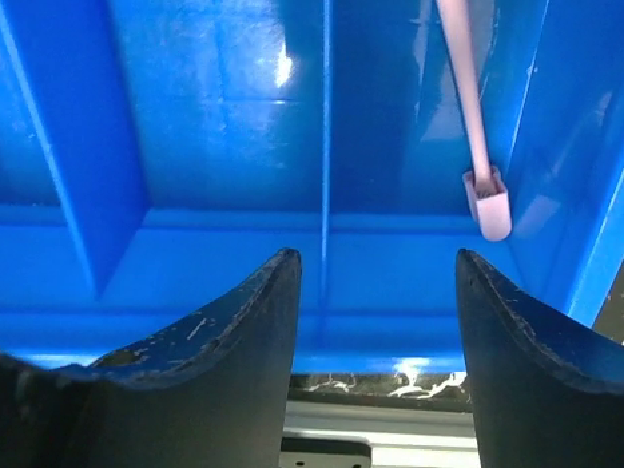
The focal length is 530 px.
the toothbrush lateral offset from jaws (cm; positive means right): 4.9
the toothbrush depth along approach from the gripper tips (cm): 7.1
